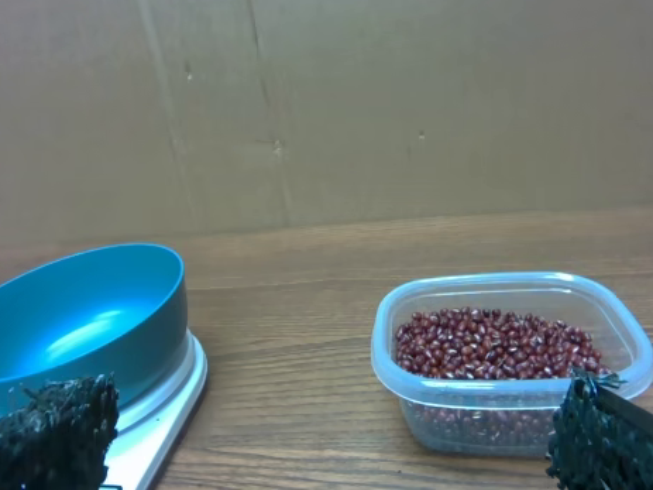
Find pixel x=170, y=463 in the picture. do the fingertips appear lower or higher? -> Higher
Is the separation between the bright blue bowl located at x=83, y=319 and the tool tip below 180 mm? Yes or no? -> No
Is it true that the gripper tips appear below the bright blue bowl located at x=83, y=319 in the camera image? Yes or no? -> Yes
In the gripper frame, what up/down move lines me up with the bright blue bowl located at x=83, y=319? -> Down 163 mm
